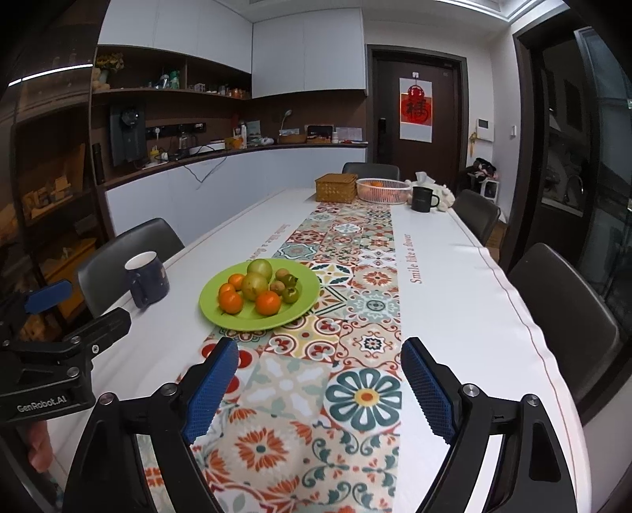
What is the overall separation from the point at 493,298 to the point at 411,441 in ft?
1.181

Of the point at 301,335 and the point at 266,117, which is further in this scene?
the point at 266,117

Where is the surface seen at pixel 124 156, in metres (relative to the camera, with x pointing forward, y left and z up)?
(0.966, 1.149, 0.680)

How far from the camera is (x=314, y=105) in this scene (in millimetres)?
1916

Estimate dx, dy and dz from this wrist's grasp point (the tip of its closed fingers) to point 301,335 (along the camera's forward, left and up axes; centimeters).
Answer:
(22.5, 2.9, -5.8)

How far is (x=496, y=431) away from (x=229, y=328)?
0.342 meters

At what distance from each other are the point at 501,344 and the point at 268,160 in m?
2.185

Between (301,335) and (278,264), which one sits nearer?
(301,335)

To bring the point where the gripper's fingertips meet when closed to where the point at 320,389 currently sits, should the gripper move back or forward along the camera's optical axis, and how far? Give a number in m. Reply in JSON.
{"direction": "forward", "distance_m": 0.142}

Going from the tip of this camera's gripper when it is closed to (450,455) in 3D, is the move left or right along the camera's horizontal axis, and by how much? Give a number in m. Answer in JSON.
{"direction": "right", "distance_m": 0.036}

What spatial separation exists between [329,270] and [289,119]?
2.149 metres

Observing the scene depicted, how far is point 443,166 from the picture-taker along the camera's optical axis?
2.088m

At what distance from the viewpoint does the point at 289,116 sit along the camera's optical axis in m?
2.021

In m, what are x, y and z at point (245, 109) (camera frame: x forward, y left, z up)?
(2.046, 0.774, 1.694)

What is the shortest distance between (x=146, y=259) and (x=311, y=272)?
0.354 metres

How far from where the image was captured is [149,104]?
1.032m

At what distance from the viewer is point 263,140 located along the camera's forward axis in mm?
2000

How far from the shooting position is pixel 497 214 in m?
0.633

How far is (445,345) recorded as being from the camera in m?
0.320

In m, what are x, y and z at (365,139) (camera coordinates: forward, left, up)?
(1.993, -0.428, 1.227)

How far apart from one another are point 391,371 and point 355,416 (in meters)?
0.083

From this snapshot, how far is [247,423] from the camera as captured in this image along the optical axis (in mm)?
227

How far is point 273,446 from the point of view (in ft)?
0.670

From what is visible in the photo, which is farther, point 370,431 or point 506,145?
point 506,145

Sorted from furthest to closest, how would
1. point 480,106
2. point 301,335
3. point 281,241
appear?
point 480,106 → point 281,241 → point 301,335

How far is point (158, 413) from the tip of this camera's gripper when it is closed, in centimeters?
9.1

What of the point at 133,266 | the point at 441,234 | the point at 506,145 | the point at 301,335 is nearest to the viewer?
the point at 301,335
